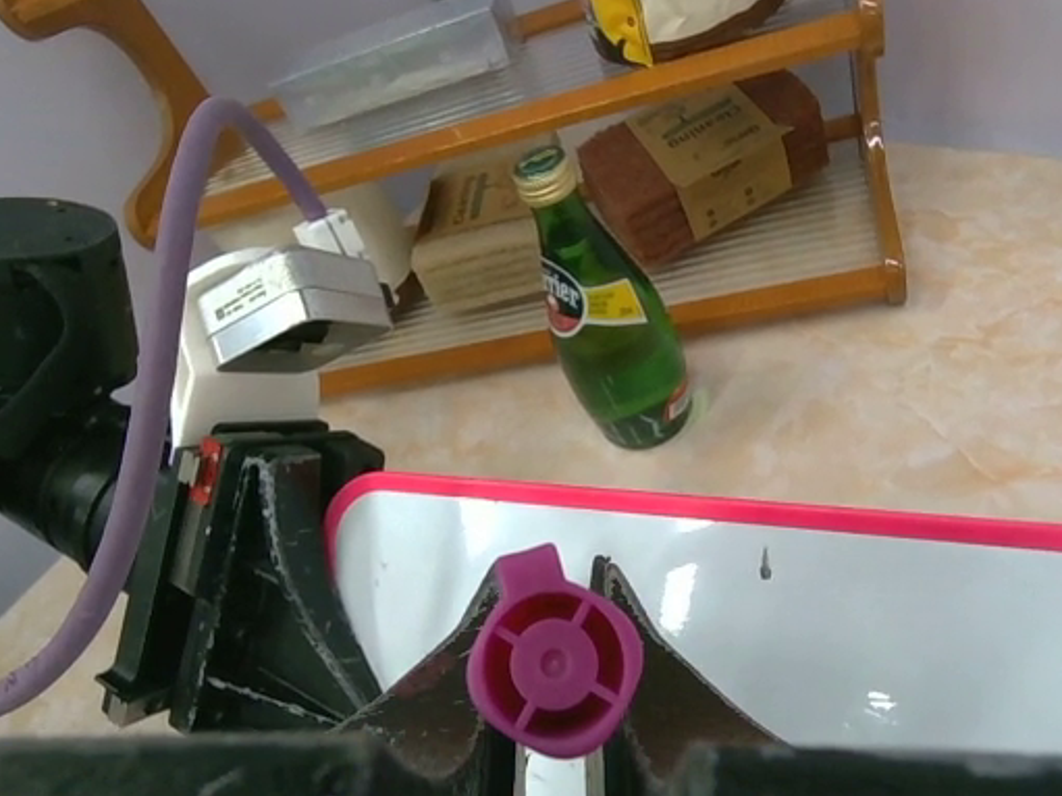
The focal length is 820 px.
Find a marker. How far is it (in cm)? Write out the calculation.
Position in the image: (553, 661)
Edges: (530, 749), (579, 586)
Span in the image = sqrt((579 - 530)^2 + (749 - 586)^2) = 170 px
True span: about 1.5 cm
Depth = focal length * true span / span in the image = 820 * 1.5 / 170 = 7.2 cm
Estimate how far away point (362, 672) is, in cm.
25.3
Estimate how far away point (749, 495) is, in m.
0.456
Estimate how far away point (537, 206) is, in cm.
38.2
